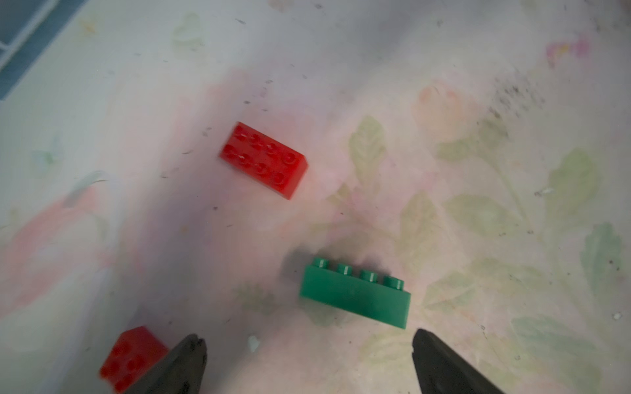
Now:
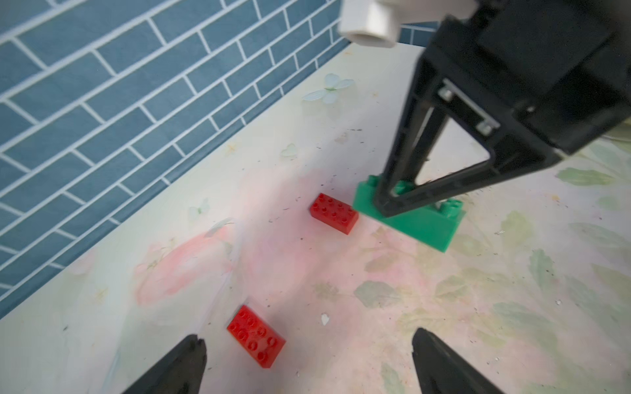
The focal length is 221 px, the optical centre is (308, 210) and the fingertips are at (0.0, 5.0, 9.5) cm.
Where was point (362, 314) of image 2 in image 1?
[310, 335]
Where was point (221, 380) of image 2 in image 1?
out of view
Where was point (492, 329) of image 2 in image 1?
[503, 359]
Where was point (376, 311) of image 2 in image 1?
[331, 330]
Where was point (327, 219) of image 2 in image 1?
[252, 173]
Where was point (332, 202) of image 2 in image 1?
[259, 143]
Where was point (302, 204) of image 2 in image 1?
[214, 142]
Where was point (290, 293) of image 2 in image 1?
[200, 301]
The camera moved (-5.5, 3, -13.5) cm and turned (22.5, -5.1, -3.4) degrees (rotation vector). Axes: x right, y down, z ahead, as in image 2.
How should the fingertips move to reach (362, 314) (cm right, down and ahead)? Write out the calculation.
Same point in image 1: (310, 335)
Lens distortion: small
Without the rotation = (310, 335) rotated by (-22.5, 5.1, 3.4) degrees = (321, 494)
Shift in y = 494 - 314 = 180 px
Pixels from centre = 494 - 210 = 284 px
Depth = (focal length · move down - pixels from centre · move ahead) / shift = (221 · 3 - 284 · (-13.5)) / 180 = (663 - (-3834)) / 180 = 4497 / 180 = 25.0 cm
Right of the camera ≈ 6.1 cm
Down from the camera ≈ 10.9 cm
Offset = (right, down, depth) - fingertips = (6.1, 10.9, 25.0) - (0.0, 5.0, 9.5) = (6.1, 5.9, 15.5) cm
Would the fingertips close on that exact spot? no
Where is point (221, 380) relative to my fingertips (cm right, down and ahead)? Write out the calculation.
Same point in image 1: out of view, so can't triangulate
Estimated depth ≈ 25.1 cm
Right of the camera ≈ -9.9 cm
Down from the camera ≈ 18.0 cm
Offset = (right, down, depth) - fingertips = (-9.9, 18.0, 25.1) - (0.0, 5.0, 9.5) = (-9.9, 13.0, 15.6) cm
Would the fingertips close on that exact spot? no
